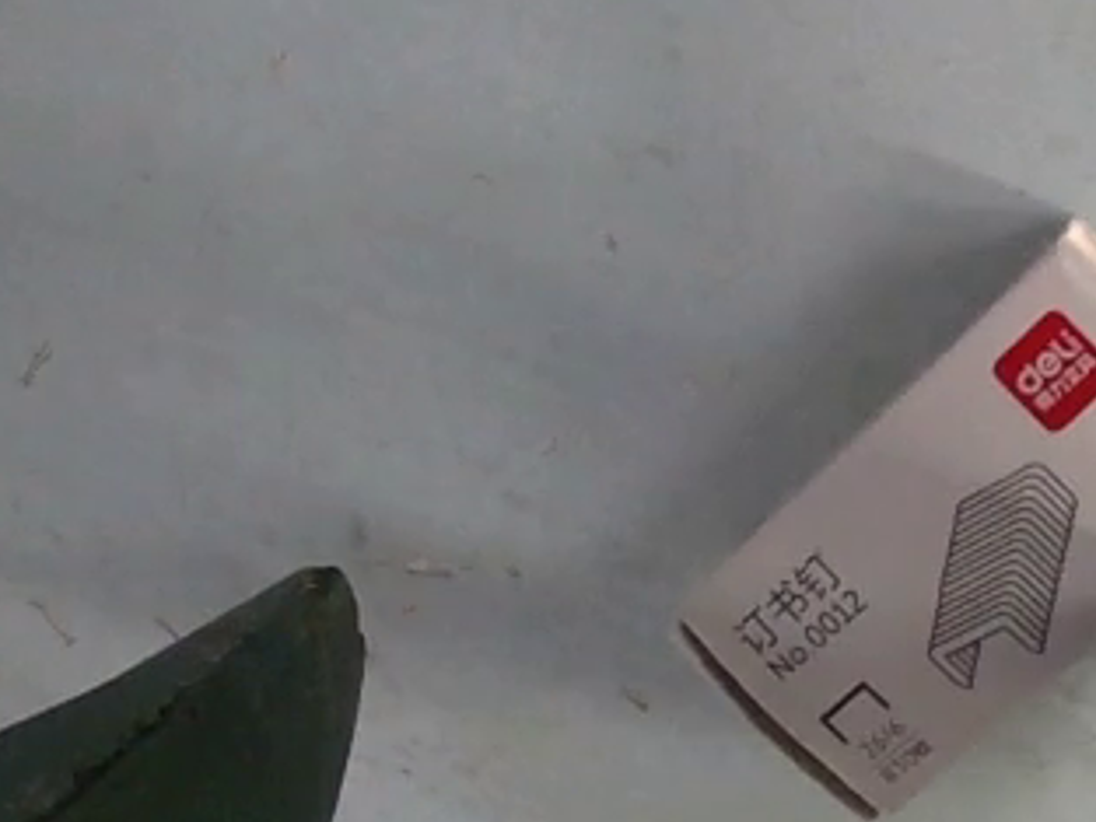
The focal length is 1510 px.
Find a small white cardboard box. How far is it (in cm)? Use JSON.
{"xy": [1069, 459], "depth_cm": 13.4}
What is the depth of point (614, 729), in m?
0.178
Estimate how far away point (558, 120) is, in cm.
15.5
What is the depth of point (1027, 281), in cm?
13.1
